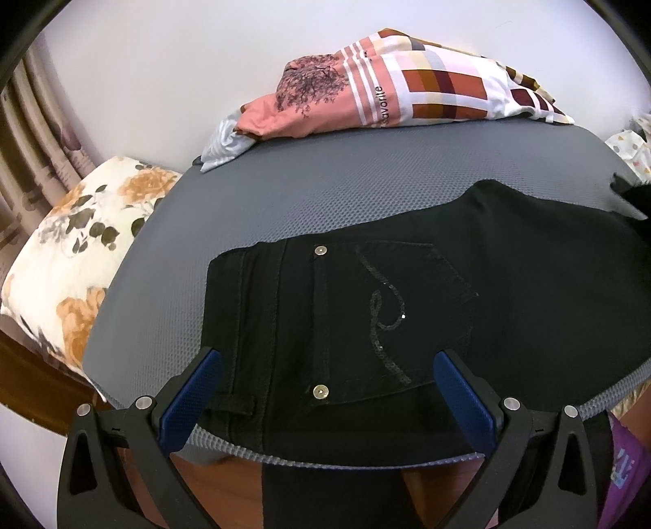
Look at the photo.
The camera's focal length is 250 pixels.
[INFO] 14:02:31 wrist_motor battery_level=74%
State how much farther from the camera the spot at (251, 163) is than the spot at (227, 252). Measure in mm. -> ~237 mm
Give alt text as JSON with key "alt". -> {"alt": "Black jeans on a grey padded surface, with dark gripper jaws with blue pads in front"}
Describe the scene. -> A pair of black jeans lies across a grey padded surface, with a folded pink, white and brown patterned cloth behind it against a pale wall. A floral cushion and a curtain are on the left. Two dark gripper jaws with blue pads reach in from the bottom.
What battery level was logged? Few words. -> 74%
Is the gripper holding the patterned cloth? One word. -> No
